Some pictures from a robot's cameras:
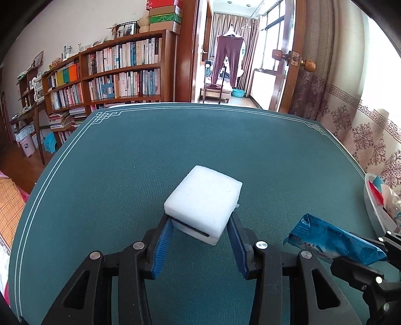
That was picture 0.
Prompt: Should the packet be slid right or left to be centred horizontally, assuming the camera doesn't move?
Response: Left

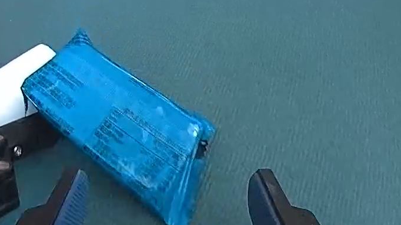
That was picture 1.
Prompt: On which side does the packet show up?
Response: Left

